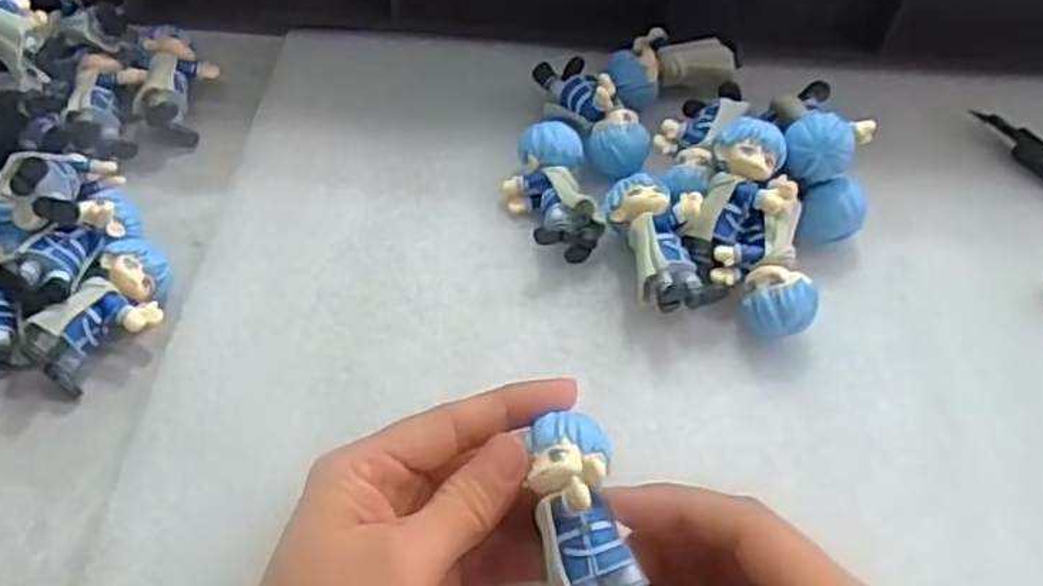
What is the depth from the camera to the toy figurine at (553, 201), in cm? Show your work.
Edge pixels: (535, 123), (574, 264)
True span across the view ~ 6.2 cm
Span in the image = sqrt((574 - 535)**2 + (264 - 123)**2) = 146 px
Focal length ~ 890 px
Depth = focal length * true span / span in the image = 890 * 6.2 / 146 = 37.8 cm
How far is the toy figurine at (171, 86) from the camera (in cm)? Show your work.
Edge pixels: (187, 36), (155, 131)
True span across the view ~ 4.7 cm
Span in the image = sqrt((187 - 155)**2 + (131 - 36)**2) = 100 px
Depth = focal length * true span / span in the image = 890 * 4.7 / 100 = 41.8 cm
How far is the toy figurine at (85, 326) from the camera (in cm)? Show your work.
Edge pixels: (41, 369), (161, 253)
True span across the view ~ 6.4 cm
Span in the image = sqrt((161 - 41)**2 + (369 - 253)**2) = 167 px
Depth = focal length * true span / span in the image = 890 * 6.4 / 167 = 34.1 cm
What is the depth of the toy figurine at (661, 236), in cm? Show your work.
Edge pixels: (644, 173), (672, 311)
True span across the view ~ 5.7 cm
Span in the image = sqrt((672 - 644)**2 + (311 - 173)**2) = 141 px
Depth = focal length * true span / span in the image = 890 * 5.7 / 141 = 36.0 cm
